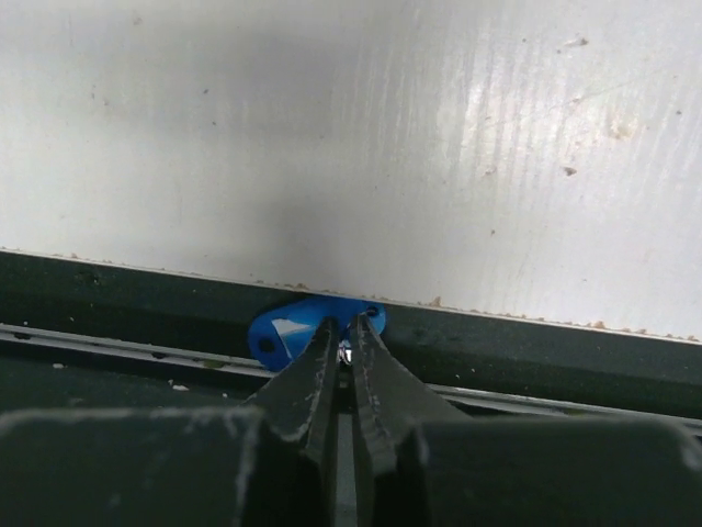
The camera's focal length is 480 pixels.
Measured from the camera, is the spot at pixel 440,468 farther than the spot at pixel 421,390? No.
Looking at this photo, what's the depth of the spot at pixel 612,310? 12.6cm.
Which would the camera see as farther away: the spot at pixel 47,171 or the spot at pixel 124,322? The spot at pixel 124,322.
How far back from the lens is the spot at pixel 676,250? 12.0cm.
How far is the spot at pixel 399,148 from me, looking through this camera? 11.7cm.
